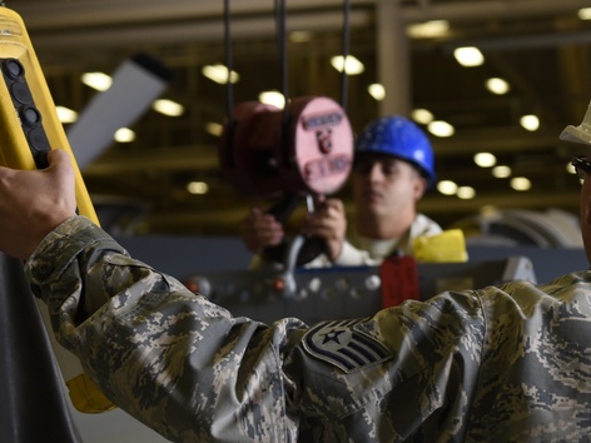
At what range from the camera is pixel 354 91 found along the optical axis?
15.1 metres

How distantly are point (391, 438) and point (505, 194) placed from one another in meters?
18.6

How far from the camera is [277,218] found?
11.5 feet

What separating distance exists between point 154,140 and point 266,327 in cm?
1737

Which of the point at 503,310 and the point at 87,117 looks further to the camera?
the point at 87,117

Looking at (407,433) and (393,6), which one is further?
(393,6)

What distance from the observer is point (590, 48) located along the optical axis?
43.1 ft

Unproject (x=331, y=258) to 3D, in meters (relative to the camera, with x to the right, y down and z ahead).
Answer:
(0.11, 0.12, 3.77)

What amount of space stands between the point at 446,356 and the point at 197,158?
16.8 m

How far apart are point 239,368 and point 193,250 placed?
196 inches

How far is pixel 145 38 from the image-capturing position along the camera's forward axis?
11862mm

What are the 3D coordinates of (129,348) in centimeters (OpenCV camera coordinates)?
(-17, 13, 128)

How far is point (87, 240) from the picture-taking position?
4.59ft

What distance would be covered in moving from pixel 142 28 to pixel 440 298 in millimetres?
10852

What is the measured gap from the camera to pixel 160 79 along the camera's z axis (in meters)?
4.92

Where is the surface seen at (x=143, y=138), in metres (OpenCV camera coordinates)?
(-2.26, -1.25, 18.20)

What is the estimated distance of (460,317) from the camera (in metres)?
1.35

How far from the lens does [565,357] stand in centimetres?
134

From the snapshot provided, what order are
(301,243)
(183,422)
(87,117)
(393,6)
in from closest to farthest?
1. (183,422)
2. (301,243)
3. (87,117)
4. (393,6)

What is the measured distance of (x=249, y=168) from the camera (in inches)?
133

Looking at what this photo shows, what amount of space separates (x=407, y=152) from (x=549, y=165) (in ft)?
46.5

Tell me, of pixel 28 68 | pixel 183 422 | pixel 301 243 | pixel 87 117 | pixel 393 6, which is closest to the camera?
pixel 183 422

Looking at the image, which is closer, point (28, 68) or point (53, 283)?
point (53, 283)
